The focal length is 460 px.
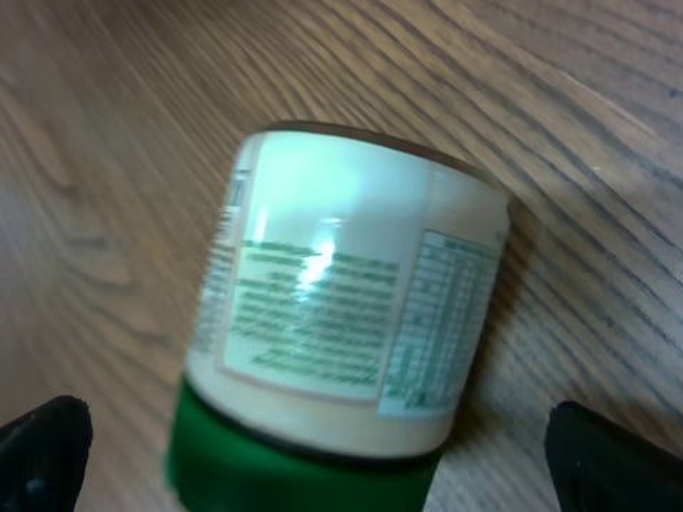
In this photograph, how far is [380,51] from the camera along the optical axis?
6.28 inches

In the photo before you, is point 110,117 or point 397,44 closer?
point 397,44

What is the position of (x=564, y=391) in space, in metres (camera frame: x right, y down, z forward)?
(0.060, 0.036, 0.125)

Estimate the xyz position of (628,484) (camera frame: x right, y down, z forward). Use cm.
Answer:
(4.4, 3.5, 7.1)

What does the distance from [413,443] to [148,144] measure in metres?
0.18

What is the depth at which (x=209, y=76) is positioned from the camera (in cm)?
19.4

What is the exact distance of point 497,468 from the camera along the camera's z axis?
0.13 m

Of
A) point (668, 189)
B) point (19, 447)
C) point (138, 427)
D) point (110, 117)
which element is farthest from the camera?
point (110, 117)

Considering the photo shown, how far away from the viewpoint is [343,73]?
0.542 ft

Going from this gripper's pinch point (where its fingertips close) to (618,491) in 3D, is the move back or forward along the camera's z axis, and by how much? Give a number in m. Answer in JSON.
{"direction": "back", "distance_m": 0.021}

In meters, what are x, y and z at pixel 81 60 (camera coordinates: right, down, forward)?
(-0.137, -0.103, 0.236)

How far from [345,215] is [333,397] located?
0.03m

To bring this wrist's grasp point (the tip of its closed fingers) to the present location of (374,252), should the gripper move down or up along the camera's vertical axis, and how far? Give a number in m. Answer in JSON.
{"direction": "up", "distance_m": 0.035}

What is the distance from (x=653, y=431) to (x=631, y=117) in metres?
0.08

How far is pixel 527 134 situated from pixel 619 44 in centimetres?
3.3

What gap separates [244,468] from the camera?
0.09 meters

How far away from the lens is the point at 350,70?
0.16 m

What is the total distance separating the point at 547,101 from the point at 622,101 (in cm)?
1.9

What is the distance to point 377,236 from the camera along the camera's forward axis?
0.277 ft

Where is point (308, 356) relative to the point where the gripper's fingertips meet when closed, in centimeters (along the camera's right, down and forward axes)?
(-0.3, -1.6, -0.9)

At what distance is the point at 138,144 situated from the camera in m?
0.21

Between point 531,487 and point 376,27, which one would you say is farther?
point 376,27

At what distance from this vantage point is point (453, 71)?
0.484 feet

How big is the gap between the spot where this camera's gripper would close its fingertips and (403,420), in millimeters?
16

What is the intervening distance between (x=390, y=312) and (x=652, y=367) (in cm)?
7.7

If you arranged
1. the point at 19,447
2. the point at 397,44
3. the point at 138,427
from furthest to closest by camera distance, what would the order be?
the point at 138,427, the point at 397,44, the point at 19,447

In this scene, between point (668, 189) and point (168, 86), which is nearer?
point (668, 189)
